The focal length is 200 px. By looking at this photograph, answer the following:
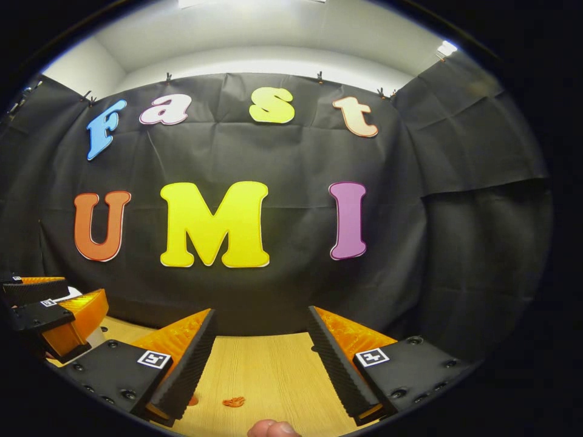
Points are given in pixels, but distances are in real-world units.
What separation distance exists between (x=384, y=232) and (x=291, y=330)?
56.3 centimetres

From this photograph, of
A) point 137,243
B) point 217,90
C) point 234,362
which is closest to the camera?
point 234,362

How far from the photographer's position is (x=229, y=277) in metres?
0.560

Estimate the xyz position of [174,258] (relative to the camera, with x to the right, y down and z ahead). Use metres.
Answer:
(-0.364, 0.145, 0.522)

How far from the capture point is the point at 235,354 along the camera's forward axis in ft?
1.548

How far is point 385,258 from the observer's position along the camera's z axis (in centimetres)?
71.1

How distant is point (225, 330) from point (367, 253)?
2.016ft

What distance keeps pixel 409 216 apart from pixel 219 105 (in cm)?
99.0

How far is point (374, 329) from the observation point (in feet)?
2.273

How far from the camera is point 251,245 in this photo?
583mm

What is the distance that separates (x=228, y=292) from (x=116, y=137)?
859 millimetres

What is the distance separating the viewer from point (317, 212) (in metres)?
0.643

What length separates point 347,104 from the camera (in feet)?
2.727

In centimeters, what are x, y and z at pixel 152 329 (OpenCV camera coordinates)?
(-52.0, 49.8, 49.0)

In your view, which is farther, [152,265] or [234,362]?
[152,265]

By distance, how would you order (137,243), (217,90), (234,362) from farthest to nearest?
1. (217,90)
2. (137,243)
3. (234,362)

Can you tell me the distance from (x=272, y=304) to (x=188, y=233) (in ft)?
1.268

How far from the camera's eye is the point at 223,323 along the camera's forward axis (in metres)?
0.564

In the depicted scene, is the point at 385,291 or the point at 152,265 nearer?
the point at 152,265

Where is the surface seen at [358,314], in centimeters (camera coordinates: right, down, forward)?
(29.0, 43.3, 67.6)

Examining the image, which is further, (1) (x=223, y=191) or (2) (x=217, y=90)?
(2) (x=217, y=90)

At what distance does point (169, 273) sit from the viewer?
514 millimetres

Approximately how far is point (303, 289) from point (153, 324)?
59.9 cm
